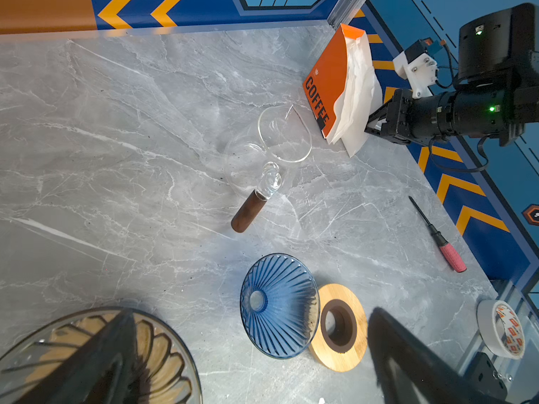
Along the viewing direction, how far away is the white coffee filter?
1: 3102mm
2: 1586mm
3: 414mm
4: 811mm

3

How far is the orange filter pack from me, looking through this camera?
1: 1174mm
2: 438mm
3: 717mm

2

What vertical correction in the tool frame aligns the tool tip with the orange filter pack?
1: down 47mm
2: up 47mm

2

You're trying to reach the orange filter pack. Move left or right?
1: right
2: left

1

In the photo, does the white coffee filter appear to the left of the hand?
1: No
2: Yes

1

